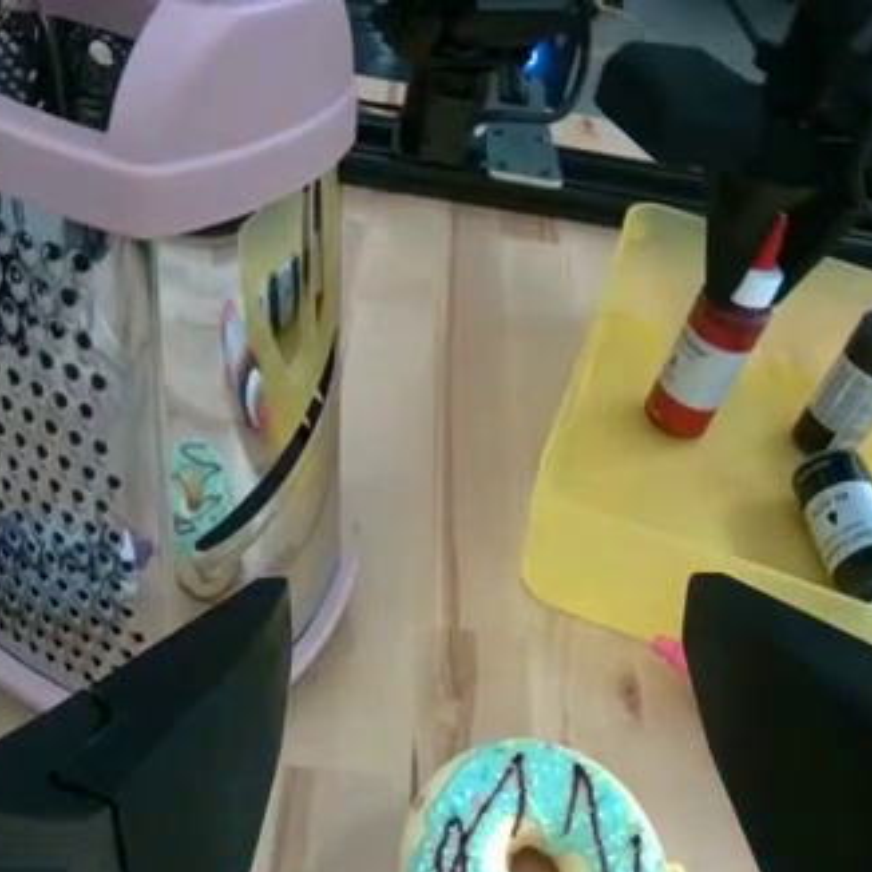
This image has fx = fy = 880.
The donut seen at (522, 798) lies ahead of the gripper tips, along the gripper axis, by 12.1 centimetres.
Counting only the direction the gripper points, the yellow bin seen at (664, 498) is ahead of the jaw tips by 29.2 centimetres.
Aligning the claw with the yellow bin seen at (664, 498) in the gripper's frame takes 10.4 centimetres to the right and 10.3 centimetres down.
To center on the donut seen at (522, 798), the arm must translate right.
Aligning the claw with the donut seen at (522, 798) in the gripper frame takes 2.0 centimetres to the right and 13.3 centimetres down.
